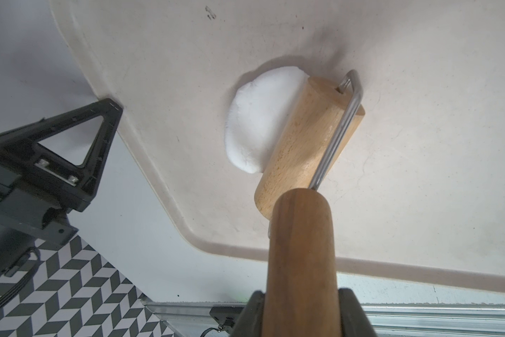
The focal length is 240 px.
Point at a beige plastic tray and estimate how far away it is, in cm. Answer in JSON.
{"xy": [464, 188], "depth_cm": 17.2}
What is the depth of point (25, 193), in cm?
17.2
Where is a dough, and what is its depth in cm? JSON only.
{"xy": [263, 101], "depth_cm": 16.8}
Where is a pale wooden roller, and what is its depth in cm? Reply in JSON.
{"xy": [315, 116], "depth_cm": 13.3}
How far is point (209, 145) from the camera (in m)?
0.215
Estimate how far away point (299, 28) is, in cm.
14.5
